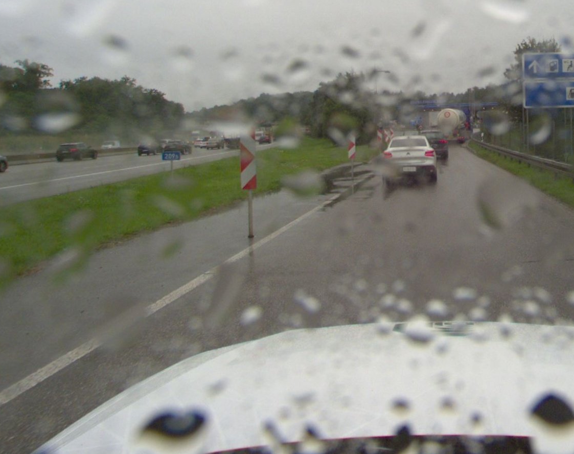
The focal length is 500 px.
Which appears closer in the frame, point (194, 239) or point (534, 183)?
point (194, 239)

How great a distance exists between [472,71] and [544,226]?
16.4 m

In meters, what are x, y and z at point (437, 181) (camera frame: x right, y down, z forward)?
(4.66, -1.31, 15.00)

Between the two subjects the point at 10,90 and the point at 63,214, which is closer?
the point at 10,90

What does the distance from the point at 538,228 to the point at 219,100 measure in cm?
543

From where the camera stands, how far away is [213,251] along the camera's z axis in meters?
8.09

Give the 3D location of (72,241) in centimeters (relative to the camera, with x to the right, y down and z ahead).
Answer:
(-298, 12, 863)

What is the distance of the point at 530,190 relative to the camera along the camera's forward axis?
1152 centimetres

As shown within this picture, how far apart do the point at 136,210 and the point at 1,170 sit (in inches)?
355

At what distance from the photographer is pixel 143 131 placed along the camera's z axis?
53.2 feet

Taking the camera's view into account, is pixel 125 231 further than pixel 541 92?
No

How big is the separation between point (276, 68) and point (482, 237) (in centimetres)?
412

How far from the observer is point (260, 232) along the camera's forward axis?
8.33 metres

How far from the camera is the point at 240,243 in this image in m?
8.28

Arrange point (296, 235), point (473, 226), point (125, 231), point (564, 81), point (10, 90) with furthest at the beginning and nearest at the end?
point (564, 81), point (125, 231), point (296, 235), point (473, 226), point (10, 90)

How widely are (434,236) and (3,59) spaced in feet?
17.8

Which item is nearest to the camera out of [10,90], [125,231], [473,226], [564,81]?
[10,90]

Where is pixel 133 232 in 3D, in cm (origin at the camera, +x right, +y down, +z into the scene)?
(-239, 2, 945)

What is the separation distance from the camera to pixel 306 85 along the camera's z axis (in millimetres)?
8043

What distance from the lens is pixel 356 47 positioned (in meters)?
16.8

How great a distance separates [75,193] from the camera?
14368 millimetres

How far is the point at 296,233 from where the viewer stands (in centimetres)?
827

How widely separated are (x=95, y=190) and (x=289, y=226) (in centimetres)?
834
